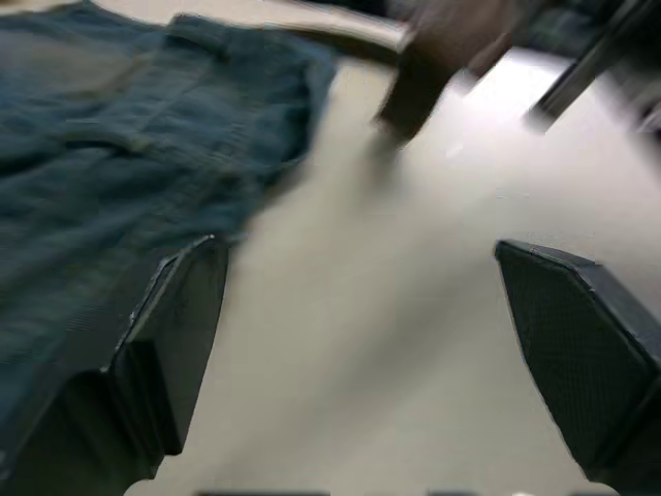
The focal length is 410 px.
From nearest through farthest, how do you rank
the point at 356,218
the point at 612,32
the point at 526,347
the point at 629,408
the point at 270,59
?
the point at 629,408
the point at 526,347
the point at 612,32
the point at 356,218
the point at 270,59

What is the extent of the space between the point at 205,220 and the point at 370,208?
0.337ft

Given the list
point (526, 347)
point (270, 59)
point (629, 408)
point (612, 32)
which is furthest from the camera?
point (270, 59)

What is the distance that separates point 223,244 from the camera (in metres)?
0.10

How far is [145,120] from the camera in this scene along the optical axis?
0.26 meters

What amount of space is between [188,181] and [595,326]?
0.20m

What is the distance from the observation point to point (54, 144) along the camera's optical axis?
21.7 centimetres

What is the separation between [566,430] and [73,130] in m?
0.26

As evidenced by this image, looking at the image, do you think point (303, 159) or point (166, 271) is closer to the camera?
point (166, 271)

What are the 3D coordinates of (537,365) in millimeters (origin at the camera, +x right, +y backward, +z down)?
(43, -83, 25)

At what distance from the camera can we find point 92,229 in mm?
184

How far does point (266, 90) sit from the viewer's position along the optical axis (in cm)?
32.8

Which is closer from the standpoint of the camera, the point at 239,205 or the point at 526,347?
the point at 526,347

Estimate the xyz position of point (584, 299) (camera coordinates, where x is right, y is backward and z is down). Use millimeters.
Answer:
(44, -68, 9)

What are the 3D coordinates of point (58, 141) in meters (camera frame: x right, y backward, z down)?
(-0.147, -0.219, -0.058)

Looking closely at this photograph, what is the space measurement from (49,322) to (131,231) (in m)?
0.05

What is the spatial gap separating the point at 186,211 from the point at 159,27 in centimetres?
30.3

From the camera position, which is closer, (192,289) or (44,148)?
(192,289)

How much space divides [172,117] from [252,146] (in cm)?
5.9

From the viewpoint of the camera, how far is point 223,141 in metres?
0.25

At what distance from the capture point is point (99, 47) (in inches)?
13.79

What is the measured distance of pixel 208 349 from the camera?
8.3cm

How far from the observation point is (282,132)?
11.02 inches
